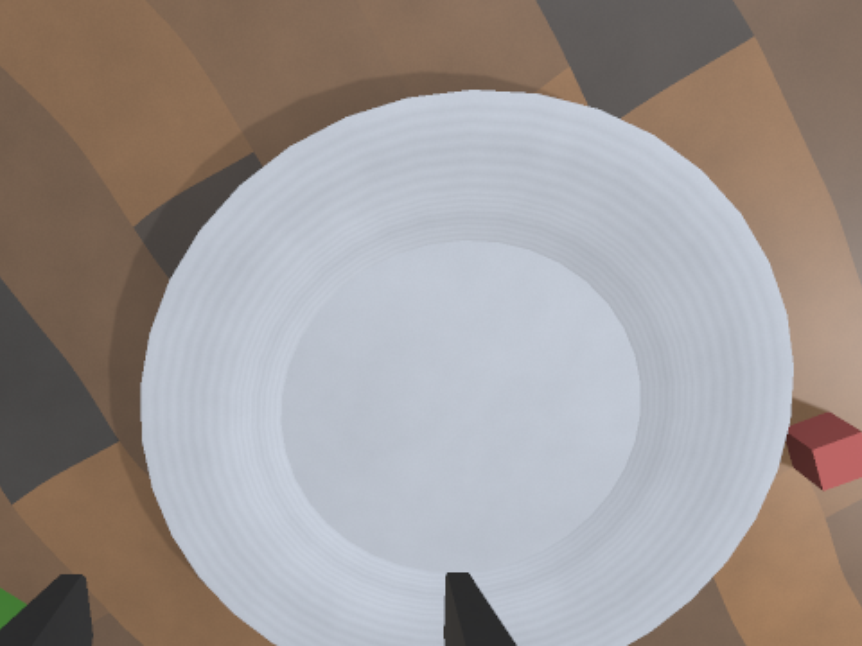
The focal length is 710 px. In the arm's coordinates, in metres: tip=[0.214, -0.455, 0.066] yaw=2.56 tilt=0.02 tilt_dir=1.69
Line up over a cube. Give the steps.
Cube: pixel (828, 451)
Where the gripper would land: (302, 353)
Offset right in the picture ≈ 0.197 m
Offset up in the picture ≈ -0.036 m
Picture right, in the arm's axes = (cos(yaw), sin(yaw)) = (cos(2.56), sin(2.56)) = (-0.836, 0.549)
Picture up, in the arm's axes = (-sin(yaw), cos(yaw)) = (-0.549, -0.836)
Move = offset right × picture right + offset up × picture up = 0.197 × (-0.836, 0.549) + (-0.036) × (-0.549, -0.836) = (-0.145, 0.138) m
Target = tip + move = (0.214, -0.455) + (-0.145, 0.138) = (0.069, -0.317) m
Distance to move = √((-0.145)² + 0.138²) = 0.200 m
Lined up before the move (within 0.02 m)? 0.200 ≥ 0.02, so no
